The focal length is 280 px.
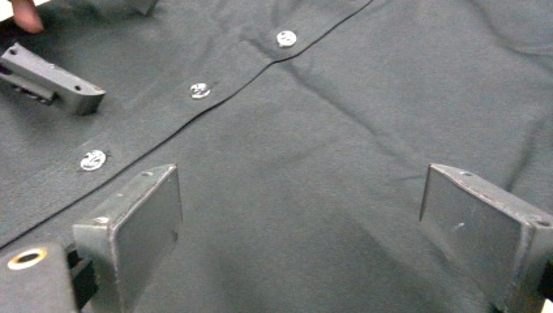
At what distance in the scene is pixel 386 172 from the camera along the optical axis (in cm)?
13.1

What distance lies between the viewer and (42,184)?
133 millimetres

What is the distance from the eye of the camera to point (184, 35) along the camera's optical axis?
18.7 centimetres

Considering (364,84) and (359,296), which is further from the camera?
(364,84)

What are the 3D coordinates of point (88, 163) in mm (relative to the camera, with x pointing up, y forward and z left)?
(-4, 137, 92)

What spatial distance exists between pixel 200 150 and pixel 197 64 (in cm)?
6.3

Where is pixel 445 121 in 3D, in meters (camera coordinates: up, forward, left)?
(0.018, 0.145, -0.087)

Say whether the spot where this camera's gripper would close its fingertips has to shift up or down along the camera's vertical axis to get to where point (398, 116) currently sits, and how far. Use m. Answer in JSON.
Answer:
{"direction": "up", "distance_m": 0.027}

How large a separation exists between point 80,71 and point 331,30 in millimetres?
161

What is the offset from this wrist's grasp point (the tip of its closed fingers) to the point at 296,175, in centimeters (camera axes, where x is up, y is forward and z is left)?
(-0.2, 1.9, -0.1)

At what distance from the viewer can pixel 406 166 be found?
132 millimetres

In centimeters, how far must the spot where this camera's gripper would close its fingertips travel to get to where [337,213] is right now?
2.7

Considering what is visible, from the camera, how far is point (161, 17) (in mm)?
200

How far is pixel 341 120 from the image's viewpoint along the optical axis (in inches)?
5.73

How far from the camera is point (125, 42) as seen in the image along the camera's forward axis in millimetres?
187

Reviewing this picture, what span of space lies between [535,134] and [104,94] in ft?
0.75

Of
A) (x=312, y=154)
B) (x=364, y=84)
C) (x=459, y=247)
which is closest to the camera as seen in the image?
(x=459, y=247)

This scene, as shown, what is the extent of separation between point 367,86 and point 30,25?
0.728 ft

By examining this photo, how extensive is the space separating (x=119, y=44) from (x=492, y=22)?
9.68 inches

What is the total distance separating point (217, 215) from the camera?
12.2cm

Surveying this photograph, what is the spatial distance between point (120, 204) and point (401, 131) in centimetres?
12.7

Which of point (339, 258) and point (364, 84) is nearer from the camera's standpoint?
point (339, 258)

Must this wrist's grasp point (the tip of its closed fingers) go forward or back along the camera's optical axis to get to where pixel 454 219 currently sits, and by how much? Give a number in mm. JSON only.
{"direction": "back", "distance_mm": 34}

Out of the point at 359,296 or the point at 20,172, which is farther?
the point at 20,172

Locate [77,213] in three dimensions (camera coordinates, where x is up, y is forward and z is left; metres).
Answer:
(-0.025, 0.125, 0.088)

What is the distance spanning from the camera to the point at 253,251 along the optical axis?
115mm

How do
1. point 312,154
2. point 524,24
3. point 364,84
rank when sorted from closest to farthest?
point 312,154 → point 364,84 → point 524,24
